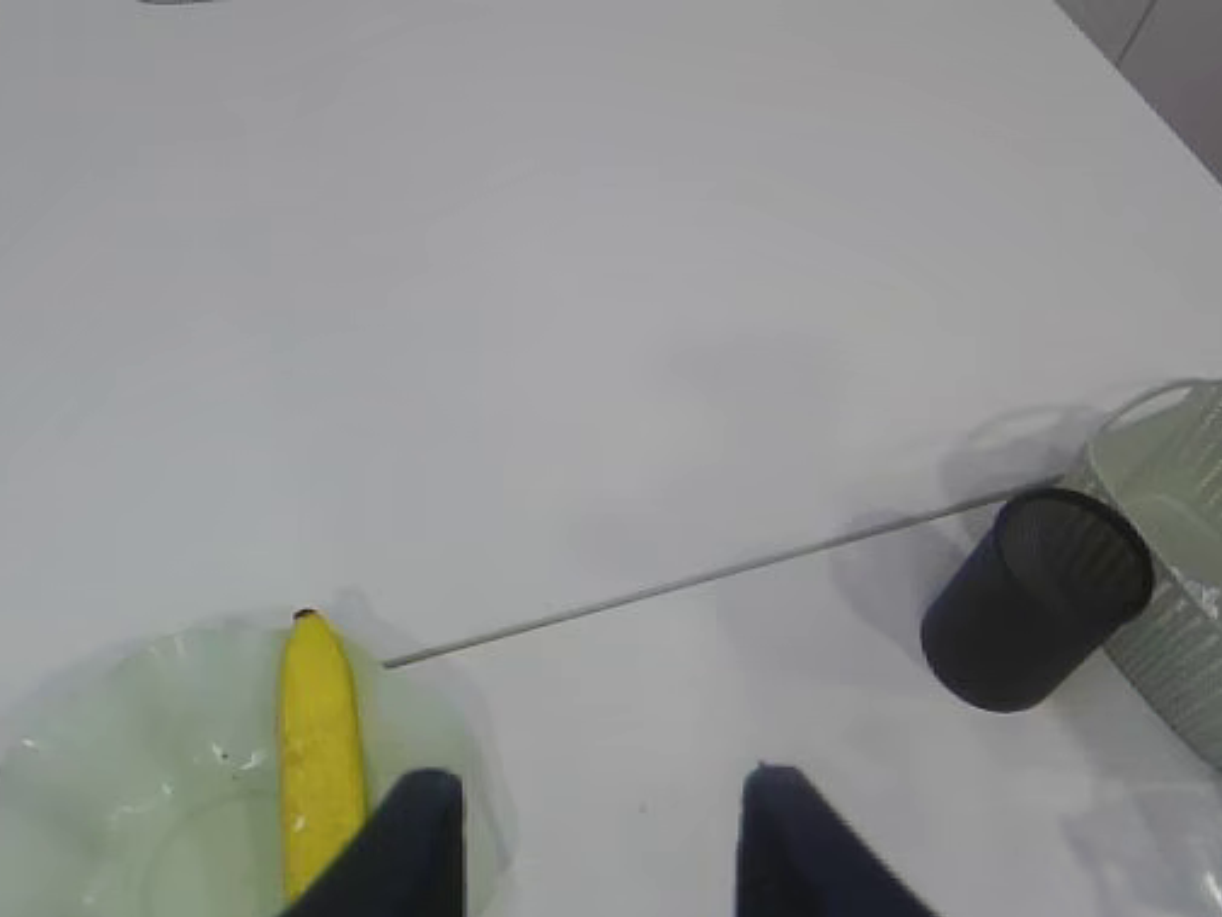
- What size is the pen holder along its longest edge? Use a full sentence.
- The longest side of the pen holder is approximately 0.130 m.
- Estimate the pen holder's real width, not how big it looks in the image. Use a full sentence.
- The pen holder measures 0.080 m across.
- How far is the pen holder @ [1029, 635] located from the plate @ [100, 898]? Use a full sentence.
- The estimated distance from the plate to the pen holder is 0.459 m.
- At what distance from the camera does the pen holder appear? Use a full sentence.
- The pen holder appears at a camera distance of 0.602 m.
